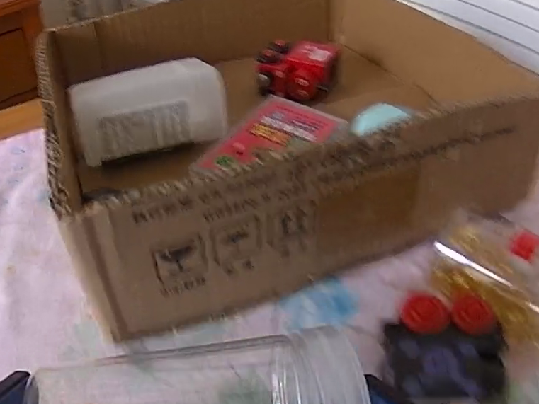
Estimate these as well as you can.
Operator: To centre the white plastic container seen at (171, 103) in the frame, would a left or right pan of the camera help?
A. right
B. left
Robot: B
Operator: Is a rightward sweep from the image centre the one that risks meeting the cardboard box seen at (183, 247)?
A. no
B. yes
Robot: A
